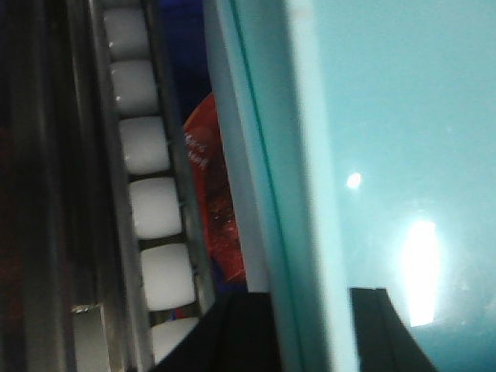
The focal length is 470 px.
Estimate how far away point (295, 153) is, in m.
0.078
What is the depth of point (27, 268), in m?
0.244
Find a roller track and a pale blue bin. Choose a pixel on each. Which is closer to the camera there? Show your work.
Roller track: at (154, 207), depth ≈ 25.5 cm
Pale blue bin: at (459, 167), depth ≈ 18.8 cm
Depths: 18.8 < 25.5
Answer: pale blue bin
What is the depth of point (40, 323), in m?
0.240
